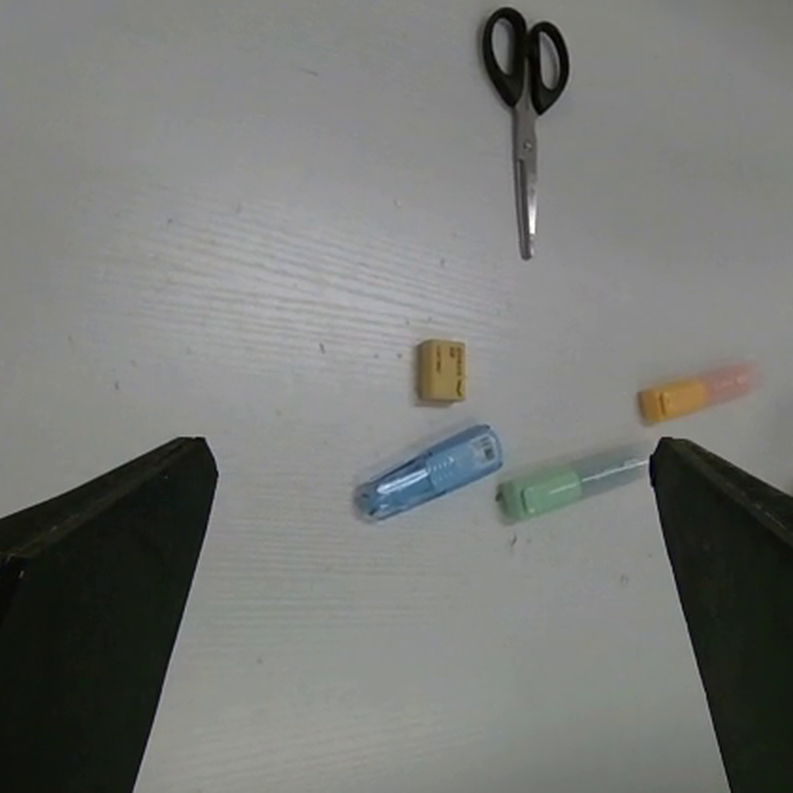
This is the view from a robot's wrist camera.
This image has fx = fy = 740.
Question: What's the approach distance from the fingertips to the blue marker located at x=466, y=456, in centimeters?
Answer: ~13.1 cm

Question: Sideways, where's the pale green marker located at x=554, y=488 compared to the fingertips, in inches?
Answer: right: 2.3 in

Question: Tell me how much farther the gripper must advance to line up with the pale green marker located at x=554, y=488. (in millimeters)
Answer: ~131 mm

